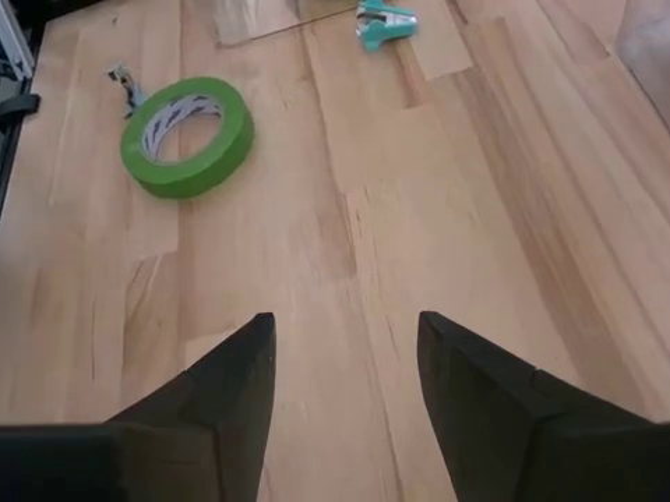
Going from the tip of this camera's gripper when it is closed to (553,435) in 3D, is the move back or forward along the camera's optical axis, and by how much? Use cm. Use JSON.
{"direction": "back", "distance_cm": 5.1}

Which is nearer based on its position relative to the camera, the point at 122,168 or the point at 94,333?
the point at 94,333

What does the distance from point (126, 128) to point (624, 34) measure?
0.430 m

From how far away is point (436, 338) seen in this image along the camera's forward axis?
0.092m

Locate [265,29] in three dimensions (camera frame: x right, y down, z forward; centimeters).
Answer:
(-7.3, -23.3, 47.2)

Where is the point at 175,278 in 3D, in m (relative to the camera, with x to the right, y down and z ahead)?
(-0.127, 0.022, 0.352)

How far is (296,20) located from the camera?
46.8cm

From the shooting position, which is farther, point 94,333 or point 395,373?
point 94,333

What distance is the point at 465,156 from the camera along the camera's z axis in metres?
0.351

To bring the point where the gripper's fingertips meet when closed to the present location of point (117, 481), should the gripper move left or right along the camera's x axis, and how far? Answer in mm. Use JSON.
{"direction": "left", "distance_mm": 21}

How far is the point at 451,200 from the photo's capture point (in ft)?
1.103

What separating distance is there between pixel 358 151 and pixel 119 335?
239mm

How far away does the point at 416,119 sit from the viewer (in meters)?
0.377

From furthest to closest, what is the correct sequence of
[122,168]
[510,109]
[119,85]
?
[119,85] → [122,168] → [510,109]

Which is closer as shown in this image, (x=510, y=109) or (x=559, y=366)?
(x=559, y=366)

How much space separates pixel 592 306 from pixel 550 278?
2.8 cm

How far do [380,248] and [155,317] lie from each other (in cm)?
17.9

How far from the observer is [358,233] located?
33.9 cm

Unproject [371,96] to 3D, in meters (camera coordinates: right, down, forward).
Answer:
(0.032, -0.135, 0.398)

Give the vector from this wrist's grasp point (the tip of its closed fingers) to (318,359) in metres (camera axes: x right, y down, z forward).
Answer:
(-0.015, 0.053, 0.191)

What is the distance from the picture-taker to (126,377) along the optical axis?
321 millimetres

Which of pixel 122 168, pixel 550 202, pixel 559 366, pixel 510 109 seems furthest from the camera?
pixel 122 168

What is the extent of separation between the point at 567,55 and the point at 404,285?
0.239m

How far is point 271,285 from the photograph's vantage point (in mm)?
333

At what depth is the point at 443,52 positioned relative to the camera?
0.406 m

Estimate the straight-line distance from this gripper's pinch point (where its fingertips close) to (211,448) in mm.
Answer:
59

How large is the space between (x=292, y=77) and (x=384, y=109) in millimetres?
103
